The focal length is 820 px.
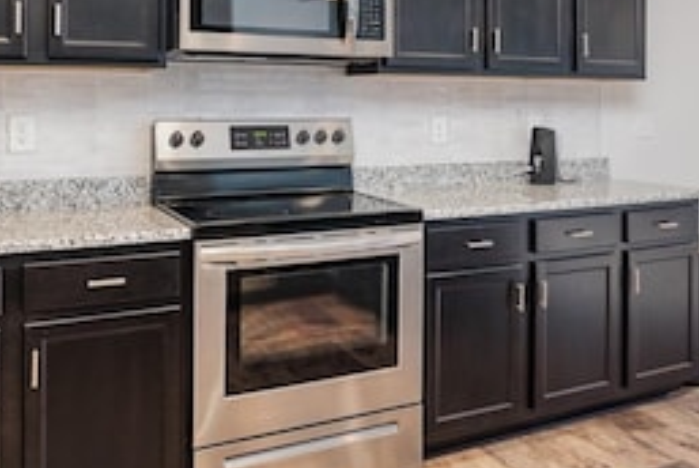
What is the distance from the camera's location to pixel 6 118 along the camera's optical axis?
2.90m

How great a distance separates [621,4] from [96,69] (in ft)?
7.59

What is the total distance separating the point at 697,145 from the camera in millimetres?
4413

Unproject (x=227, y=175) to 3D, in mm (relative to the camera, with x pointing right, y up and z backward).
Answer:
(-447, 234, -3134)

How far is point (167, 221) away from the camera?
2681 millimetres

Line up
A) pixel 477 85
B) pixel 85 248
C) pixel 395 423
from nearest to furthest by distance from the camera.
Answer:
1. pixel 85 248
2. pixel 395 423
3. pixel 477 85

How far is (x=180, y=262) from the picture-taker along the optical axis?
2.61 m

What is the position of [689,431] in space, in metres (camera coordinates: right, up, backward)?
(1.39, -0.79, -3.36)

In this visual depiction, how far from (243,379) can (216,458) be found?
243 mm

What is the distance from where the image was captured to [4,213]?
288 centimetres

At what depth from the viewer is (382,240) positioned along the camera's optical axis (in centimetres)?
283

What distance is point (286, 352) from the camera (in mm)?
2783

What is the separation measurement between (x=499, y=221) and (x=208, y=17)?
4.27ft

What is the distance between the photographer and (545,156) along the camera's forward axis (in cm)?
373

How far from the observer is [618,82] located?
13.5 ft

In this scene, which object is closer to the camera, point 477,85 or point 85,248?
point 85,248

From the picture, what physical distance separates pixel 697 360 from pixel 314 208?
204 centimetres

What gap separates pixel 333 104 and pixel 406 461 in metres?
1.40

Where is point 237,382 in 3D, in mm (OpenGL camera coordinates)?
(-333, -442, -2712)

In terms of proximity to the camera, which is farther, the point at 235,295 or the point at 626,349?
the point at 626,349

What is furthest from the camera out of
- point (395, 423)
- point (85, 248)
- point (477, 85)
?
point (477, 85)

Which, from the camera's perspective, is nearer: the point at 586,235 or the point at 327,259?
the point at 327,259

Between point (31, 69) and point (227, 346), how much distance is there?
1.16m
